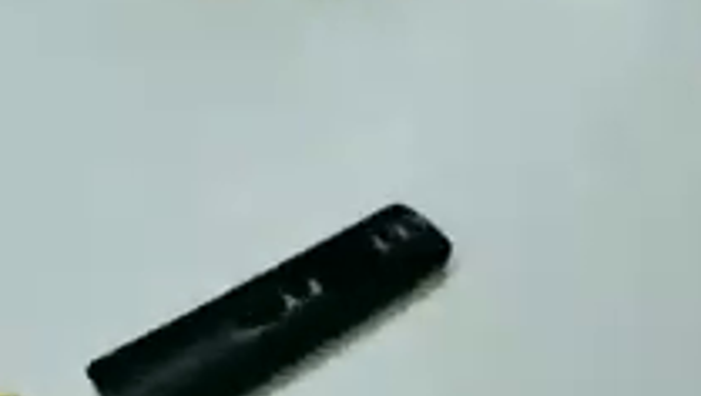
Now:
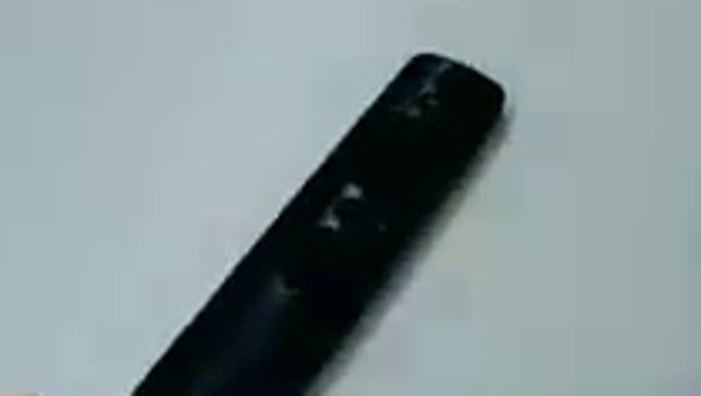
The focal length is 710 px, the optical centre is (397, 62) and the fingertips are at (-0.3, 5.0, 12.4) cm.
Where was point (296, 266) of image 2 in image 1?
[250, 318]
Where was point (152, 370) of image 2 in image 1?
[113, 352]
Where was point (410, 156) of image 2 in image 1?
[365, 272]
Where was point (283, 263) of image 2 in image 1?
[239, 314]
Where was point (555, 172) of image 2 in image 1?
[480, 317]
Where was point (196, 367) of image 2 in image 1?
[150, 362]
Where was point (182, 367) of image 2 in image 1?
[139, 359]
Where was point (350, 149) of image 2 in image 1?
[318, 254]
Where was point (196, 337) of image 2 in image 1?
[156, 341]
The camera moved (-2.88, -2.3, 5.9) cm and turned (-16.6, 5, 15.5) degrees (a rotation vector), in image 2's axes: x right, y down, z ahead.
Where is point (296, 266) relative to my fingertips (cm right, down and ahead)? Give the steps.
Same point in image 1: (250, 318)
Lens distortion: too large to triangulate
Estimated depth ≈ 19.2 cm
Right of the camera ≈ -2.8 cm
Down from the camera ≈ 5.7 cm
Offset = (right, down, depth) − fingertips = (-2.8, 5.7, 19.2) − (-0.3, 5.0, 12.4) = (-2.5, 0.7, 6.8) cm
If I closed now, would that point be between the fingertips? no
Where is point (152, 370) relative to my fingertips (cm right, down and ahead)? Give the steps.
Same point in image 1: (113, 352)
Lens distortion: too large to triangulate
Estimated depth ≈ 17.6 cm
Right of the camera ≈ -6.8 cm
Down from the camera ≈ 8.6 cm
Offset = (right, down, depth) − fingertips = (-6.8, 8.6, 17.6) − (-0.3, 5.0, 12.4) = (-6.5, 3.6, 5.2) cm
If I closed now, would that point be between the fingertips? no
